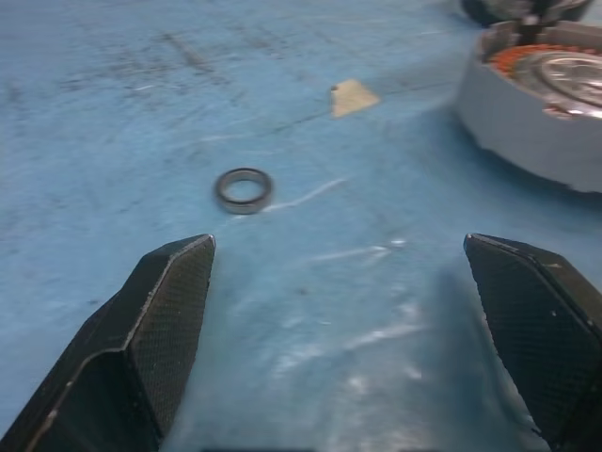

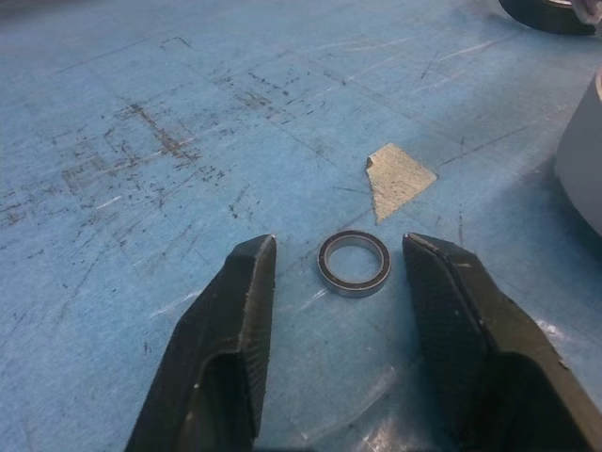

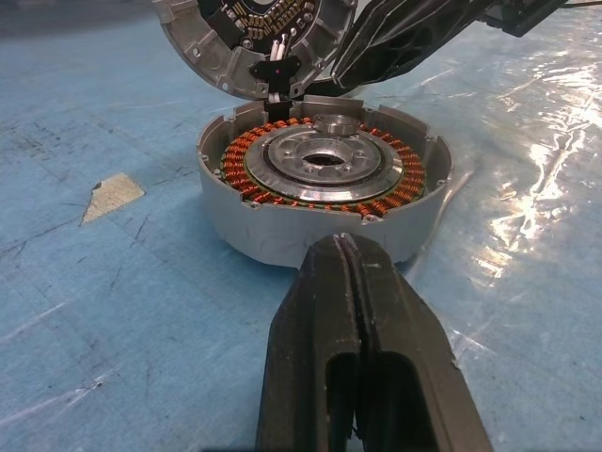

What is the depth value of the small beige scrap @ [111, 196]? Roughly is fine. Seen from the camera, the small beige scrap @ [111, 196] lies at a depth of 6 in.
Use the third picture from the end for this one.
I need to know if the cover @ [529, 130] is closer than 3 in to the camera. No
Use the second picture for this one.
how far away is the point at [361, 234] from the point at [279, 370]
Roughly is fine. In the real scene, the point at [279, 370] and the point at [361, 234] are separated by 2 in, point to point.
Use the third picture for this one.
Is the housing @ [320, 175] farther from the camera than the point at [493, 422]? Yes
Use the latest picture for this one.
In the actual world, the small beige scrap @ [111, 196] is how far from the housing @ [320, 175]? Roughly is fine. The distance from the small beige scrap @ [111, 196] to the housing @ [320, 175] is 4 in.
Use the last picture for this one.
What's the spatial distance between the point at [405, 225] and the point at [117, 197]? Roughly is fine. Taking depth into account, the point at [405, 225] and the point at [117, 197] are 5 in apart.
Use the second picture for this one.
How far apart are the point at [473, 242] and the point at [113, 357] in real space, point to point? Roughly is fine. The straight-line distance between the point at [473, 242] and the point at [113, 357] is 4 in.
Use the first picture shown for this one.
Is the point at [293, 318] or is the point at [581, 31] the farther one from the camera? In terms of distance to the camera, between the point at [293, 318] and the point at [581, 31] the larger belongs to the point at [581, 31].
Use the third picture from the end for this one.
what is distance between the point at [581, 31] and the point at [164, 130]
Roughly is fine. The distance of the point at [581, 31] from the point at [164, 130] is about 7 in.
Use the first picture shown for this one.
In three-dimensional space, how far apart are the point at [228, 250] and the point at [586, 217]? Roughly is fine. As the crow flies, the point at [228, 250] to the point at [586, 217] is 5 in.
